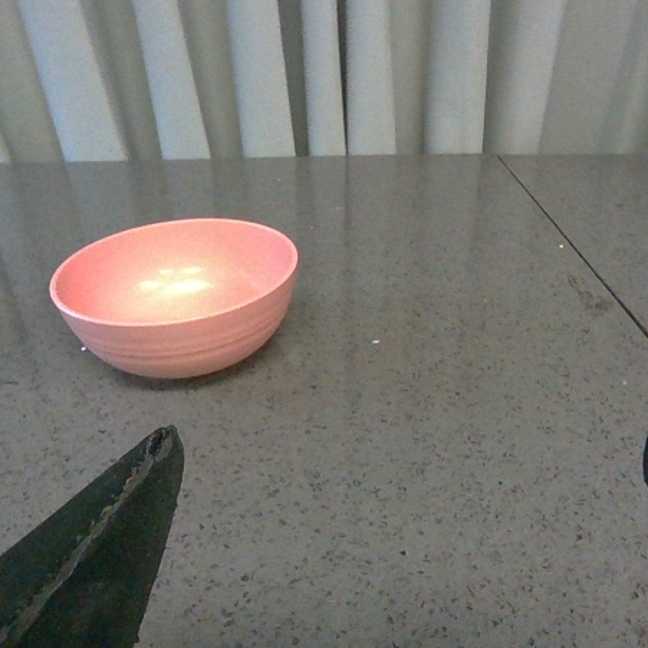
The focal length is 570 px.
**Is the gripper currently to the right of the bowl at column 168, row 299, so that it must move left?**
Yes.

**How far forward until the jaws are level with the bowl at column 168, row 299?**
Roughly 0.262 meters ahead of the tips.

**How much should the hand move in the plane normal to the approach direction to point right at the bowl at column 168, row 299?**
You'd move 0.131 meters to the left and 0.118 meters down.

